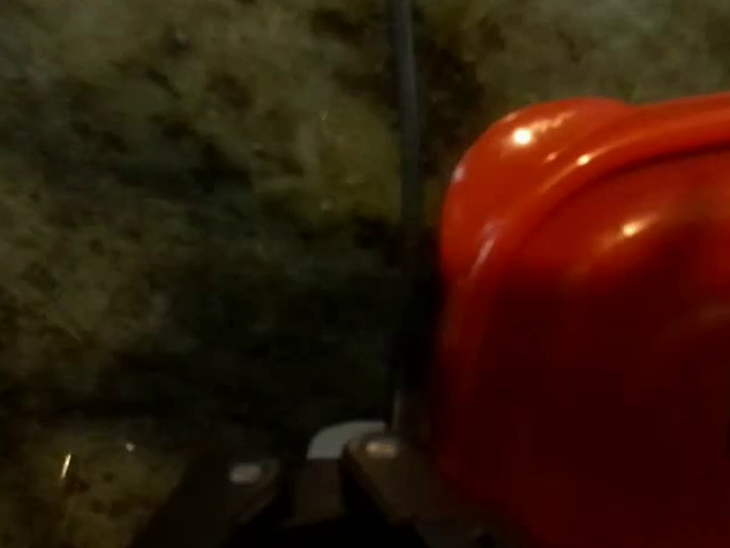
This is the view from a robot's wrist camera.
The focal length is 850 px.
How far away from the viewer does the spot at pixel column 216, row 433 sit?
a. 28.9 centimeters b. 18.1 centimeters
b
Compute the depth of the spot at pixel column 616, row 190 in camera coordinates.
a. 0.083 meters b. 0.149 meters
b
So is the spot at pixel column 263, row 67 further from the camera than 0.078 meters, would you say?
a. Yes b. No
a
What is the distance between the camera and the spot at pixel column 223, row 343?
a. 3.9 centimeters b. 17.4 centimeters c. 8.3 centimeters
b
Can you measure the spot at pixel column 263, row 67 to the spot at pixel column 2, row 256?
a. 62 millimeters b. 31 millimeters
a
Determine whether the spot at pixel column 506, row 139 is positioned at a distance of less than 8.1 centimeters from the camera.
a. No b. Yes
a
